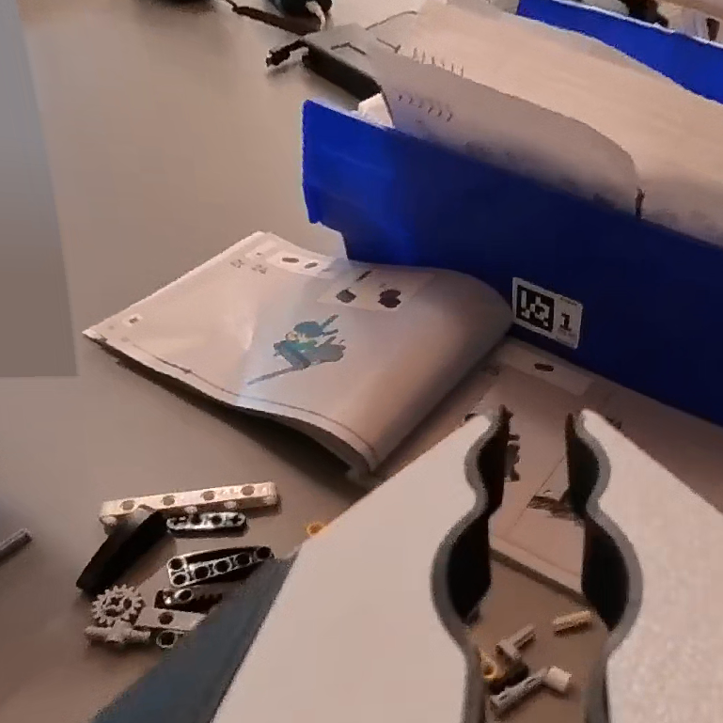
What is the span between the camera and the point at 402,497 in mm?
106

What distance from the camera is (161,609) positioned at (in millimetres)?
303

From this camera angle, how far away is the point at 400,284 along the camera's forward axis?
42.2 cm

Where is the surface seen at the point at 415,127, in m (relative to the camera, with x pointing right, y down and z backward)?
(0.031, -0.107, -0.387)

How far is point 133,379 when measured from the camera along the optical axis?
0.419 metres

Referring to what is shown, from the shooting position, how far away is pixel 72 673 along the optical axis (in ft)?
0.969

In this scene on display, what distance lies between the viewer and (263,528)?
0.338m

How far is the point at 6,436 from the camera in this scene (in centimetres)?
39.6

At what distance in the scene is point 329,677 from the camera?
77 mm

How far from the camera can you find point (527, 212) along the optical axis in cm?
35.7
